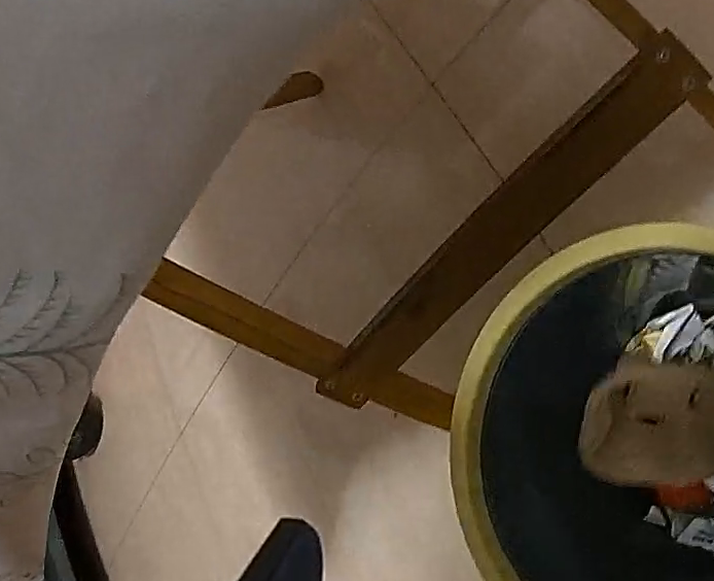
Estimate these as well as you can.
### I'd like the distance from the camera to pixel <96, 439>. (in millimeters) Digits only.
1431

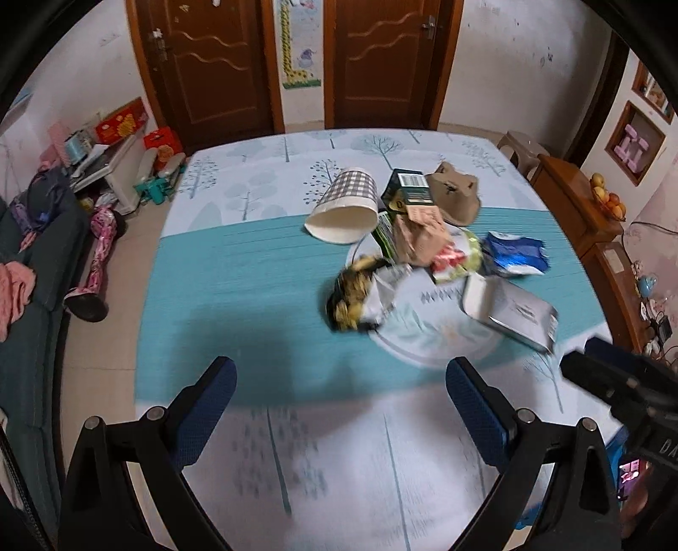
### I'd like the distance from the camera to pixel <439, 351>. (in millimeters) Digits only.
232

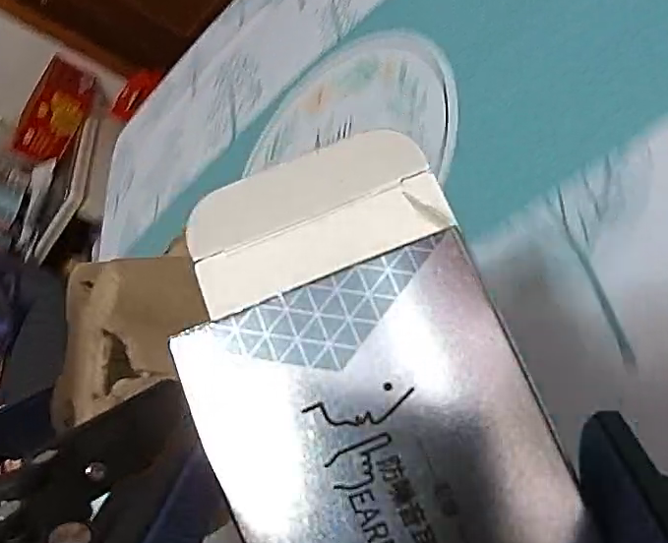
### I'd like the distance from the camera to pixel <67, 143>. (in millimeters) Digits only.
2008

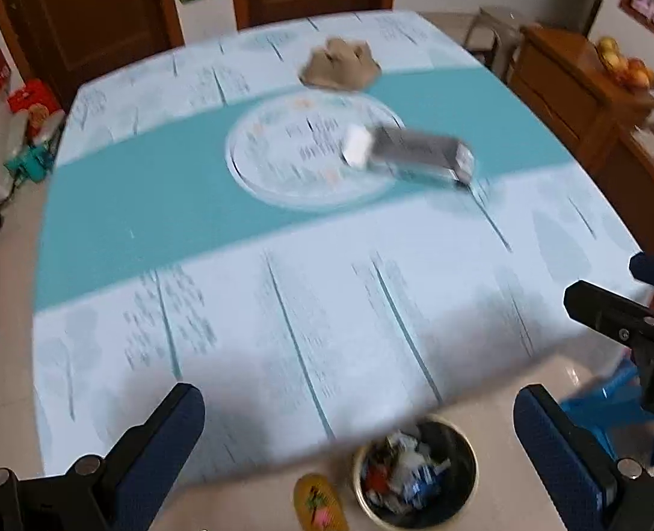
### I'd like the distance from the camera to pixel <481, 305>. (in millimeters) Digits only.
289

